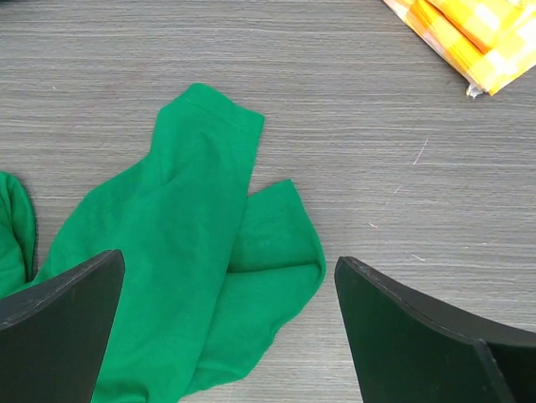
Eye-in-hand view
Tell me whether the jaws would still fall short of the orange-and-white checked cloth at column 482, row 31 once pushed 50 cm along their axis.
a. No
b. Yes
a
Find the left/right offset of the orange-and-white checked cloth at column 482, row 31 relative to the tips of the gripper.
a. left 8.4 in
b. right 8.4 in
b
